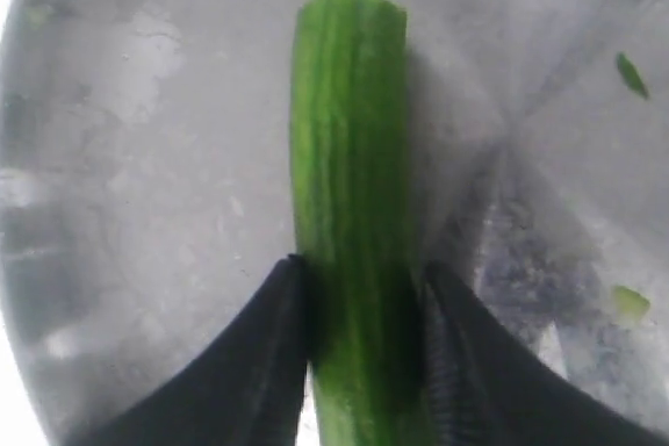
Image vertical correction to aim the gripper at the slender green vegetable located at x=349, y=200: up
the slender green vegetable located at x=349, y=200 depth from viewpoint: 11cm
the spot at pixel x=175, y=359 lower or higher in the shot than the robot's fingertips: lower
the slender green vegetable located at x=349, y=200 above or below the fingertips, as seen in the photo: above
